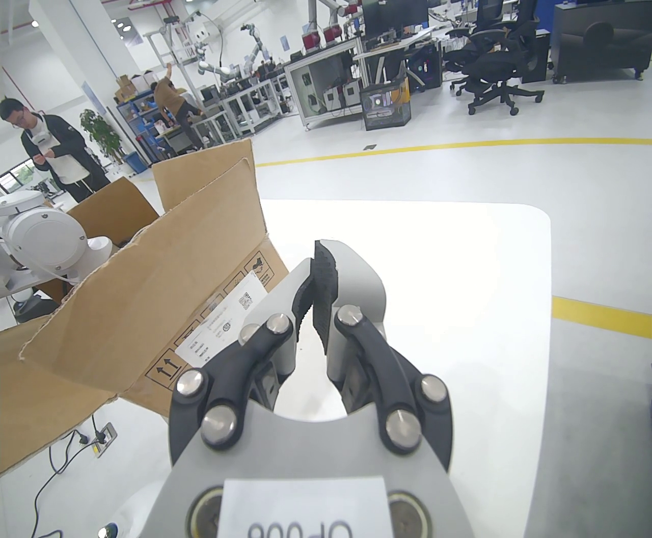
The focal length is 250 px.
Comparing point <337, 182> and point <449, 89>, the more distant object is point <449, 89>.
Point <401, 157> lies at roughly 2.08 metres from the camera.
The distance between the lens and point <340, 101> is 3.31 metres.
